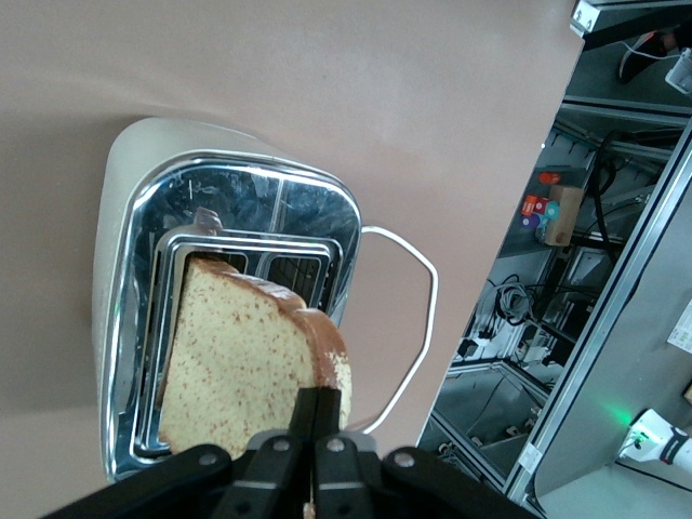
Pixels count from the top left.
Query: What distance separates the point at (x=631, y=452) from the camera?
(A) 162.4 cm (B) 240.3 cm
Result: (A)
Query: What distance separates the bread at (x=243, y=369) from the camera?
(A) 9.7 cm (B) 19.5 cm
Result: (B)
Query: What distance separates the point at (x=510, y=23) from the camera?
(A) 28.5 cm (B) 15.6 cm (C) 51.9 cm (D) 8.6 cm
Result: (C)
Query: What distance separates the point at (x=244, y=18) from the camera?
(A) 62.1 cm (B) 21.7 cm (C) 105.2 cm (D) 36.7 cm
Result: (D)
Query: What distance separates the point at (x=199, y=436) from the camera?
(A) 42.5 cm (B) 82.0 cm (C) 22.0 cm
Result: (C)
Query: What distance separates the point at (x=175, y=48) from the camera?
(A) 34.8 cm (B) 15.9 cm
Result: (A)
